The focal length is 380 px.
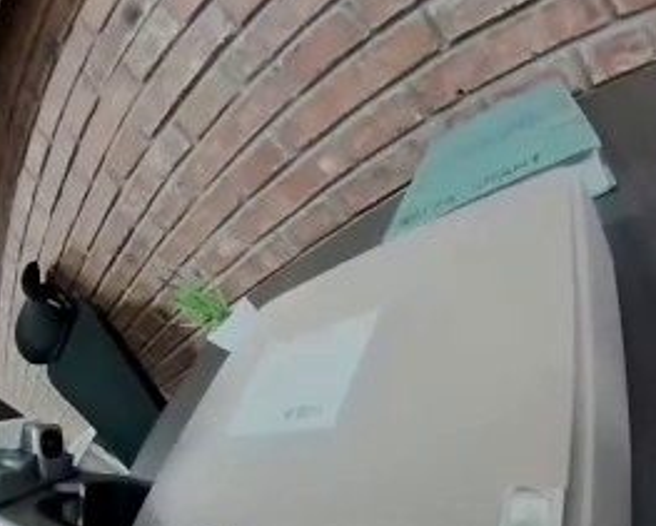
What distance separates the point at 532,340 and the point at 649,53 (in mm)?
458

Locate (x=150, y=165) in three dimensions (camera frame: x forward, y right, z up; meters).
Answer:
(0.647, -0.294, 0.168)

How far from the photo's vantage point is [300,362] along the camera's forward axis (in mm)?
158

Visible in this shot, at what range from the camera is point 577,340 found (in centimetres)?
8.6

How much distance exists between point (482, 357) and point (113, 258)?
0.870m

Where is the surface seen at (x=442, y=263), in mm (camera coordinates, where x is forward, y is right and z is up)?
(146, 44, 1)

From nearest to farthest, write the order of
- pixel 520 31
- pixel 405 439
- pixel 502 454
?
pixel 502 454
pixel 405 439
pixel 520 31

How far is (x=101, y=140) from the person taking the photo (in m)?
0.650

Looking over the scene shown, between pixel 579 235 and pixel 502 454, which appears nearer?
pixel 502 454

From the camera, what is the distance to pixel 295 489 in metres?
0.109

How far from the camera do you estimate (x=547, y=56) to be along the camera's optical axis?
0.377m

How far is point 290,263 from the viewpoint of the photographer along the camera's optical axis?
2.179ft

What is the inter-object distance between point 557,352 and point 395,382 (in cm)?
5.2

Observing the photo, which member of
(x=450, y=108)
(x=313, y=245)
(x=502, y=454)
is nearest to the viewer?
(x=502, y=454)

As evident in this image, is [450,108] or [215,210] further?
[215,210]

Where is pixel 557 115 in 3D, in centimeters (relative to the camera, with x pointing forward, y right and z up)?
(27.1, 17.4, 12.8)

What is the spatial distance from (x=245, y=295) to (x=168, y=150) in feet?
0.935

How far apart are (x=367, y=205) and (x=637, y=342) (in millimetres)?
463

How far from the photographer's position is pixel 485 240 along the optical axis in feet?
0.453

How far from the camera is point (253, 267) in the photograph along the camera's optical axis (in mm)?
698

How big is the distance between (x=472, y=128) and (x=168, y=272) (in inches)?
24.65

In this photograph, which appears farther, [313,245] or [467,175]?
[313,245]

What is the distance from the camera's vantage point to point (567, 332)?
3.51 inches
